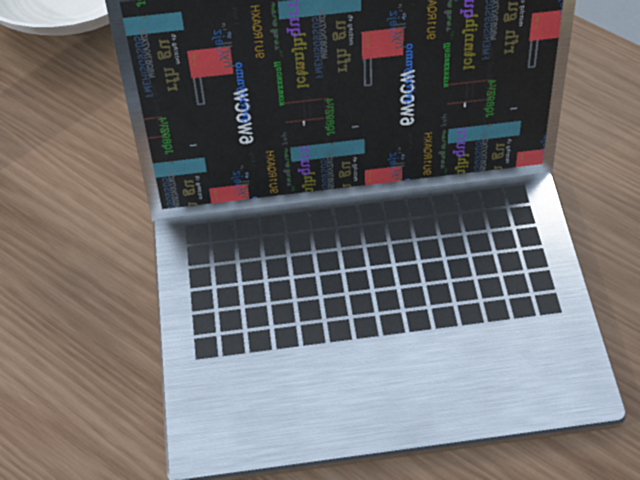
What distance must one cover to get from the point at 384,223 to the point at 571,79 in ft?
0.730

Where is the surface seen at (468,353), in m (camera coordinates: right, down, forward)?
(0.104, 0.080, 0.686)

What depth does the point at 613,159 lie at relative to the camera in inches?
30.91

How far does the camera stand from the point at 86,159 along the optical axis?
79.0 cm

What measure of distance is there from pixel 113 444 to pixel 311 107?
271 millimetres

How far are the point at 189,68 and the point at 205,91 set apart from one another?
2.1cm

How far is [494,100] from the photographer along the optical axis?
71.3 cm

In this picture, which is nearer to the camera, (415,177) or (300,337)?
(300,337)

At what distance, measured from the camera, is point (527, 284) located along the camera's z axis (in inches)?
28.07

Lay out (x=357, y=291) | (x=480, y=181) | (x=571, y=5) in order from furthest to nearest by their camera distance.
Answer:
(x=480, y=181) > (x=357, y=291) > (x=571, y=5)

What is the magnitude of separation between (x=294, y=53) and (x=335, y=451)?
0.269 metres

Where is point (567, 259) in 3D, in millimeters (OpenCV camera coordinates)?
(183, 14, 724)

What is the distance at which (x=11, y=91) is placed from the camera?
2.713ft

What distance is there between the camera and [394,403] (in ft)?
2.191

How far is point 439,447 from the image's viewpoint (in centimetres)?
65.3

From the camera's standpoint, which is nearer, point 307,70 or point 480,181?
point 307,70

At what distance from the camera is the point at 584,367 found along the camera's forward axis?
0.680m
